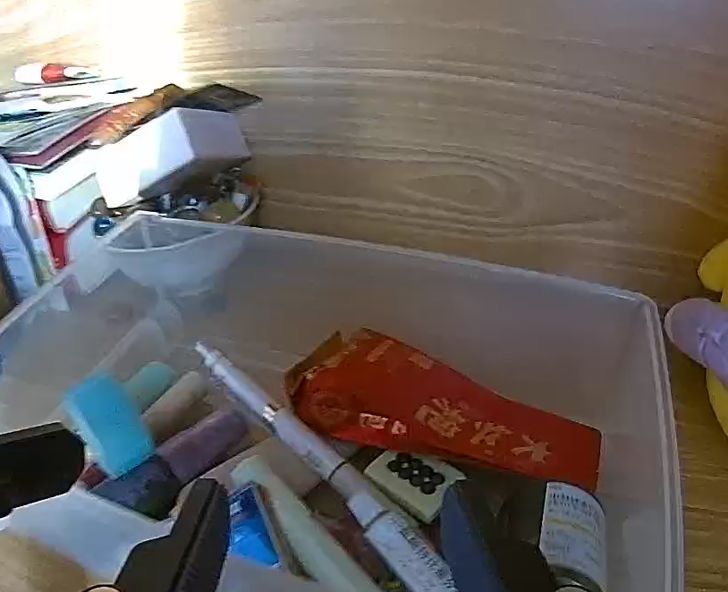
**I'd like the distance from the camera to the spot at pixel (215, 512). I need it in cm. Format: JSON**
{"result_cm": 9.5}

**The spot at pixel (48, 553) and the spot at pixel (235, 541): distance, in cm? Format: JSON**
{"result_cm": 9.5}

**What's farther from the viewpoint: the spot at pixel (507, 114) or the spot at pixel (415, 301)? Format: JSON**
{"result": "spot at pixel (507, 114)"}

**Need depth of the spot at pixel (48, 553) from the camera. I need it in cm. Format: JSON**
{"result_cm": 18.8}

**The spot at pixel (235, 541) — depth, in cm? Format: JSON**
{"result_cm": 17.2}

